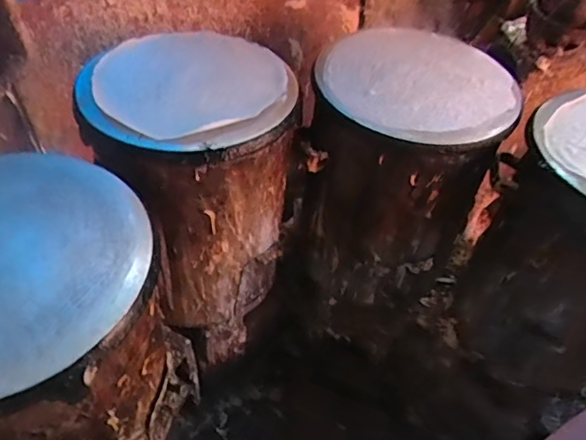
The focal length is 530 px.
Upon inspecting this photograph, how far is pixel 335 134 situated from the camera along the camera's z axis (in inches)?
38.89

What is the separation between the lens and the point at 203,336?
1.18 m

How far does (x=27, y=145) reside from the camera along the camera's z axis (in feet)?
3.46

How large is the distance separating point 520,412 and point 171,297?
829mm

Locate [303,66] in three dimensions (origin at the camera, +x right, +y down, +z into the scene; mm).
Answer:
(28, -399, 1365)

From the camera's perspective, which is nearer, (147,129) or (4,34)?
(147,129)

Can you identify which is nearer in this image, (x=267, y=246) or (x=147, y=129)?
(x=147, y=129)

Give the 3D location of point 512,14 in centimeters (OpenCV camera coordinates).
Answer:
(64.1, -60.1, 154.0)

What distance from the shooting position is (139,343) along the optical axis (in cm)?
69.0

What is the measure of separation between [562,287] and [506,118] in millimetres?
329

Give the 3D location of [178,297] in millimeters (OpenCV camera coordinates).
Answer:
(-236, 159, 1086)

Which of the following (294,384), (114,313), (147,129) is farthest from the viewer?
(294,384)

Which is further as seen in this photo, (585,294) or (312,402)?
(312,402)

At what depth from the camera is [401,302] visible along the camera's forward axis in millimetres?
1224

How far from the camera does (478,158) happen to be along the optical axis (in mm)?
949

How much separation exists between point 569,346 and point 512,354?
11.3 centimetres

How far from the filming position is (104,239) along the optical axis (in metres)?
0.65

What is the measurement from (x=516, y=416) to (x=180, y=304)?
2.662 ft

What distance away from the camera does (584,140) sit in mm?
884

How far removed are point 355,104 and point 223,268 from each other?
0.41 meters

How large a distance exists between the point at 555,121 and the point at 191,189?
640mm

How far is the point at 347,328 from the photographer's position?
135.5 cm

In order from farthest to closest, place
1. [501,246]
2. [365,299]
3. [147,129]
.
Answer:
[365,299] → [501,246] → [147,129]
